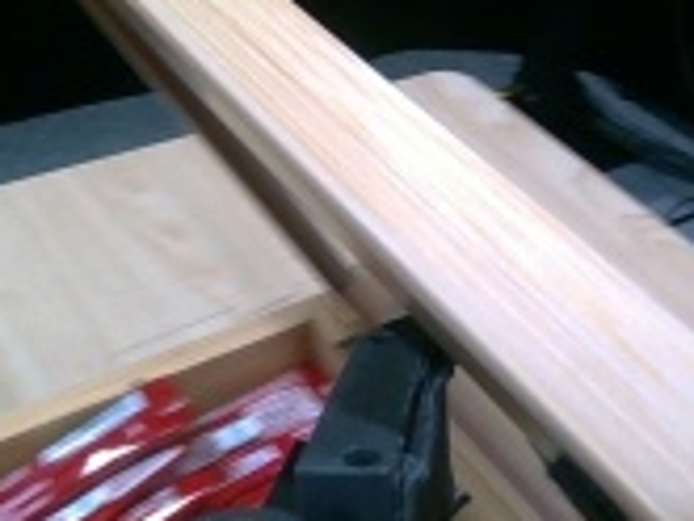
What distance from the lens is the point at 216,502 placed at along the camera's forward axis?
0.307 metres

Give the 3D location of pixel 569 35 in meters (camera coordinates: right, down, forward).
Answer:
(0.392, -0.396, 1.587)

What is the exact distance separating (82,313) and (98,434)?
15.9cm

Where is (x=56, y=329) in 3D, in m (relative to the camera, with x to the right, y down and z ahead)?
(-0.132, 0.033, 0.461)

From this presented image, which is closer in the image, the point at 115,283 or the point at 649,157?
the point at 115,283

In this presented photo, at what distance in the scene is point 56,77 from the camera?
1617 millimetres

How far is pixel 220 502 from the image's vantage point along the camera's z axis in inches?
12.13

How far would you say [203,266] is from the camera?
495mm

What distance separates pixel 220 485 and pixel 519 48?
165.9 centimetres

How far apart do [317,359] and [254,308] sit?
0.112 meters

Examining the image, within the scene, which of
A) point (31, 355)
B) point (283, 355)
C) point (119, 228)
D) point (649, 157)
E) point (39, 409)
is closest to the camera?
point (39, 409)

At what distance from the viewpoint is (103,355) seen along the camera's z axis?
17.64 inches

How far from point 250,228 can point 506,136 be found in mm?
187

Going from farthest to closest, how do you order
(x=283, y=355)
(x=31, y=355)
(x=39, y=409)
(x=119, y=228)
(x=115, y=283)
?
(x=119, y=228)
(x=115, y=283)
(x=31, y=355)
(x=283, y=355)
(x=39, y=409)

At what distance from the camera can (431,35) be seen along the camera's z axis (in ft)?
5.715

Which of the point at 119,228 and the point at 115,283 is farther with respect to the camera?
the point at 119,228

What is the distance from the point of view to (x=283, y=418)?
0.345m

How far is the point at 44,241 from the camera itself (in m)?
0.510

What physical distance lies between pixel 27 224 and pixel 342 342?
23.9cm

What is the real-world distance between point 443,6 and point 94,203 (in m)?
1.299

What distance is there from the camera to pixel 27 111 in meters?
1.631

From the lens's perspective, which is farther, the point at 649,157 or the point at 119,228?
the point at 649,157

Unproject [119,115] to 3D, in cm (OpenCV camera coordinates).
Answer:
(-38.2, -25.0, 172.1)
